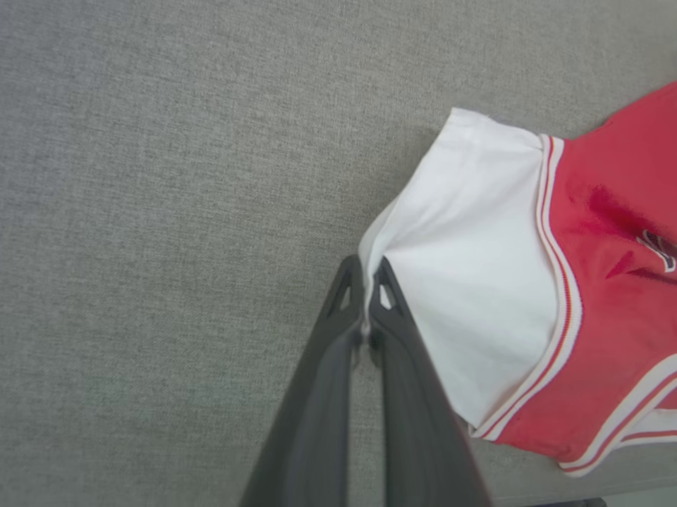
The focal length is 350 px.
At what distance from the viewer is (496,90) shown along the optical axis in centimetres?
18.9

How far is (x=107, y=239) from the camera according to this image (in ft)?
0.456

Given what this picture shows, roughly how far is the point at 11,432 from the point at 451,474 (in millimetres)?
168

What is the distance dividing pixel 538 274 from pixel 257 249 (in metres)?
0.132

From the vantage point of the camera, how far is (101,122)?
0.140 meters

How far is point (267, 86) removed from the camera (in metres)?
0.158

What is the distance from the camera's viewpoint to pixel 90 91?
0.140m

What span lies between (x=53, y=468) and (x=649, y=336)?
12.38 inches

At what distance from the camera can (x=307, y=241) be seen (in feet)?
0.515

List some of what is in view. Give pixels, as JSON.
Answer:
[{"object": "white sleeve", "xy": [474, 282]}]

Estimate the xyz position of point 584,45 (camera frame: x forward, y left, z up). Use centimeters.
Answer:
(21.6, -16.6, 14.1)

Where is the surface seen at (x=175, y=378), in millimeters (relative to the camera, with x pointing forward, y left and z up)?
(145, 67, -52)

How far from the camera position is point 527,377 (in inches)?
6.30

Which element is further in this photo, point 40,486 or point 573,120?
point 573,120

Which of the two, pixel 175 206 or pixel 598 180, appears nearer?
pixel 175 206

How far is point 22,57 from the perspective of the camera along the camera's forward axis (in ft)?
0.444
